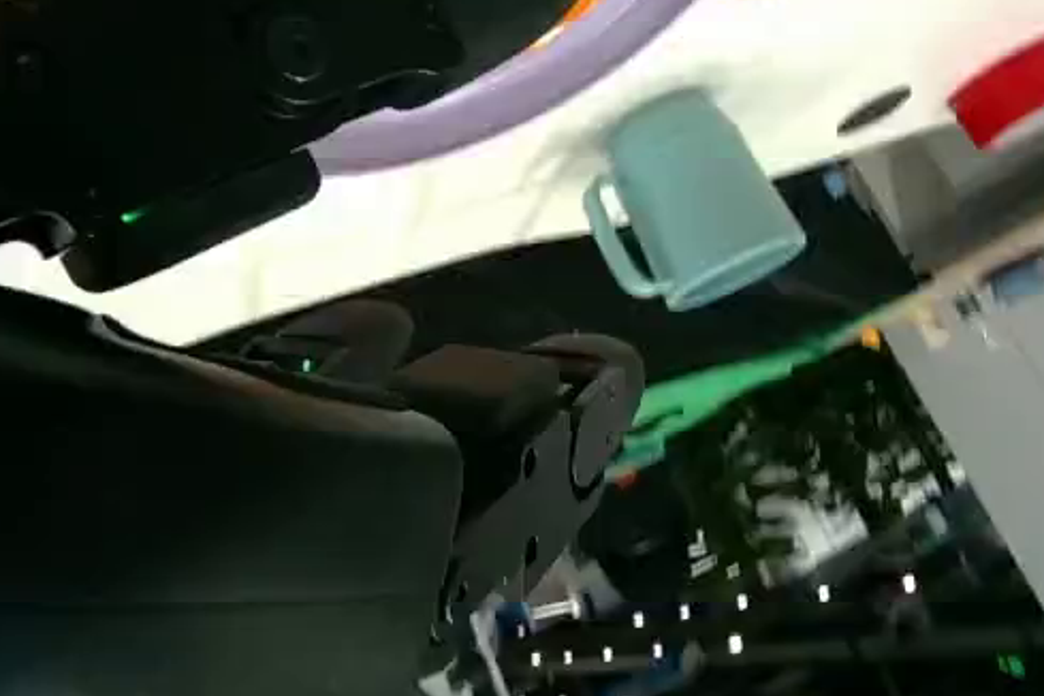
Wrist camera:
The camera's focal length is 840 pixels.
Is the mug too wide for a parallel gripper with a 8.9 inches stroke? Nope
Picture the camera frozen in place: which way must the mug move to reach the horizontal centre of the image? left
